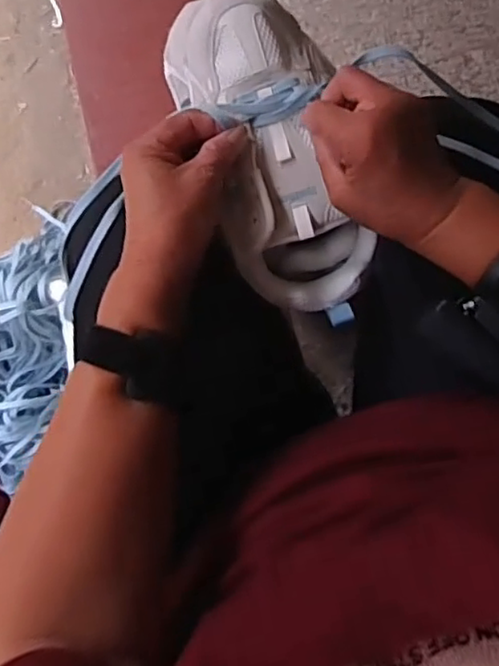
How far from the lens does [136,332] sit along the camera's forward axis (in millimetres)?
368

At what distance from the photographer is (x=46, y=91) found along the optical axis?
0.921 m

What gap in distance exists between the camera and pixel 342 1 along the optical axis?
0.856 metres

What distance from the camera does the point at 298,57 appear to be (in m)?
0.441

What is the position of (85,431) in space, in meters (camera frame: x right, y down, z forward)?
(-0.084, 0.043, 0.359)

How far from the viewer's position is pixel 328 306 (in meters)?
0.455

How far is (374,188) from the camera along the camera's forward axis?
36.5cm

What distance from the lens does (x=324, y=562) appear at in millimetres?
339

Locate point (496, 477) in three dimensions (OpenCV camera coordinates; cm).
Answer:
(11.9, 6.2, 33.5)

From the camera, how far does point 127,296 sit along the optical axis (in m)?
0.372

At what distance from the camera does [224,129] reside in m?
0.409

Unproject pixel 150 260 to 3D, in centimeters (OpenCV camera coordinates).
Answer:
(-5.7, -4.6, 37.4)
